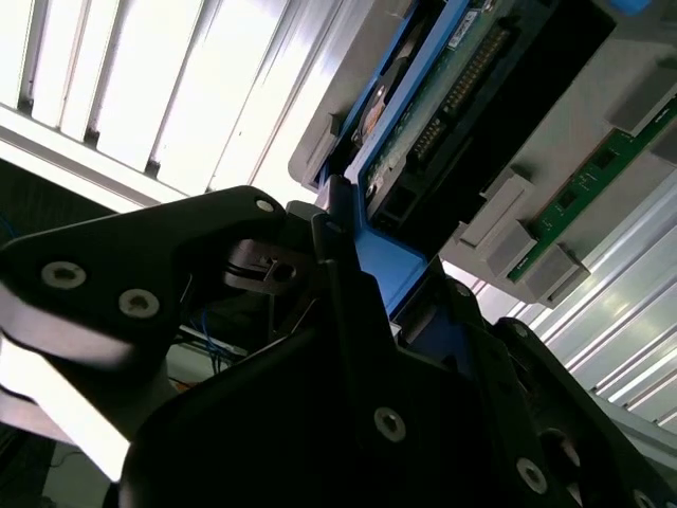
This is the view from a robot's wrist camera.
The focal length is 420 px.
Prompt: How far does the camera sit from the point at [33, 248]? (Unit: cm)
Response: The depth is 6.8 centimeters.

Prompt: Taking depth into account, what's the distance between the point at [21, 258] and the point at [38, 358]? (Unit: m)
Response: Looks like 0.016 meters.

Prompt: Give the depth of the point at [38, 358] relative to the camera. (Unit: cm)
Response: 6.4 centimeters from the camera.

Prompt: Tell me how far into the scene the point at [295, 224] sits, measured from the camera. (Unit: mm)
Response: The point at [295, 224] sits about 116 millimeters away.

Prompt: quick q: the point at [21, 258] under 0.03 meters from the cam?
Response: No

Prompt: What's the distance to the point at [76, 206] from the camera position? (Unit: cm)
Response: Its depth is about 117.6 centimeters.

